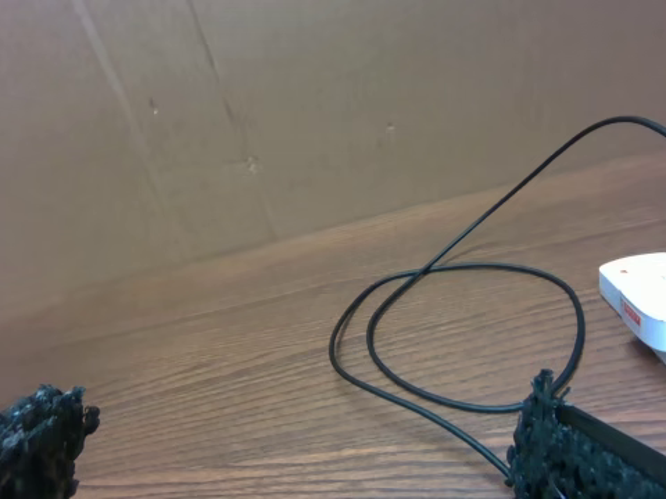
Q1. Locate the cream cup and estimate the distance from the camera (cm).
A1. This image doesn't seem to have a cream cup in it.

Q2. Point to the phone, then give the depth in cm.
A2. I can't see the phone here.

